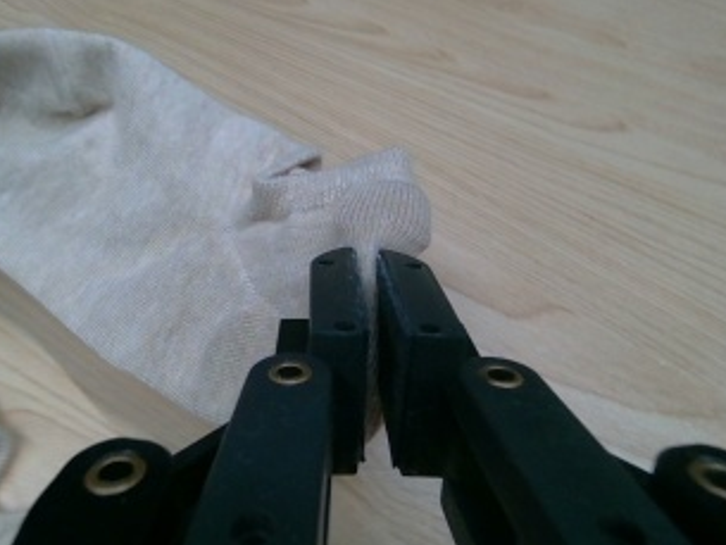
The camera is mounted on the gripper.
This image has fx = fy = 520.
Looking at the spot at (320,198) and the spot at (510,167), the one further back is the spot at (510,167).
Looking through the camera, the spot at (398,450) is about 0.081 m away.
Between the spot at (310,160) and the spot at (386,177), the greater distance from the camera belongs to the spot at (310,160).
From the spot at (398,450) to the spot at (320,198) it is 0.063 m.
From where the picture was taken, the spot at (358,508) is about 0.127 m away.
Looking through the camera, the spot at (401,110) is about 0.216 m away.
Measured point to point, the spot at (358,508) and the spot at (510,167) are 0.133 m apart.
